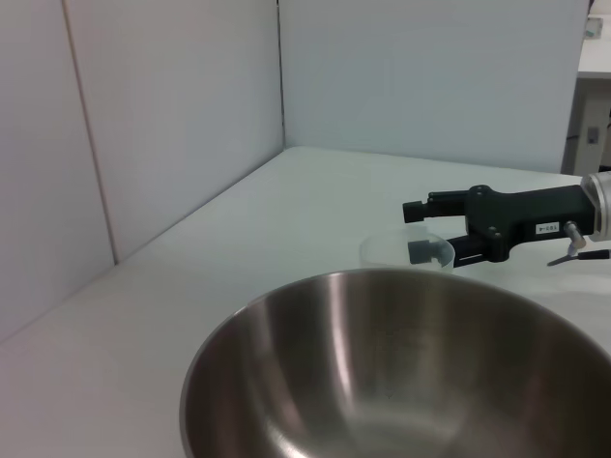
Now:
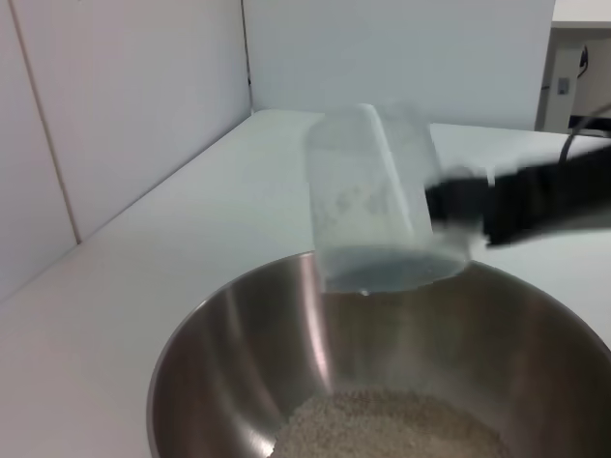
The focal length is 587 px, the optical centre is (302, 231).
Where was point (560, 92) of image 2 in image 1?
[589, 141]
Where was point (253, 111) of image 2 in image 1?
[286, 147]
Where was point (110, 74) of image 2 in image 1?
[157, 108]
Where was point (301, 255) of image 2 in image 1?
[329, 275]
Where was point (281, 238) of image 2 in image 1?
[309, 265]
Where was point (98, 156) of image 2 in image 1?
[141, 182]
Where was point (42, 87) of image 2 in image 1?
[95, 116]
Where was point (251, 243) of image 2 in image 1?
[281, 269]
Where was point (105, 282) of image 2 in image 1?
[142, 300]
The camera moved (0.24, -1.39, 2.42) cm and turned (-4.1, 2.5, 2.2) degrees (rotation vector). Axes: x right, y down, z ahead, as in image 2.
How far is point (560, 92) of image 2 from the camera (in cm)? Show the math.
In image 1: (589, 141)
Lens distortion: small
Corrected for the turn = (589, 141) rotated by (4.1, -2.5, -2.2) degrees = (557, 89)
Disparity in x = 557 - 560 = -3 px, too small to triangulate
Depth by eye ~ 159.9 cm
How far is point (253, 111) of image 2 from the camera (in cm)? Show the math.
In image 1: (286, 147)
Lens distortion: small
Corrected for the turn = (286, 147) rotated by (4.1, -2.5, -2.2) degrees = (256, 105)
Disparity in y = 105 - 111 = -6 px, too small to triangulate
Depth by eye ~ 87.2 cm
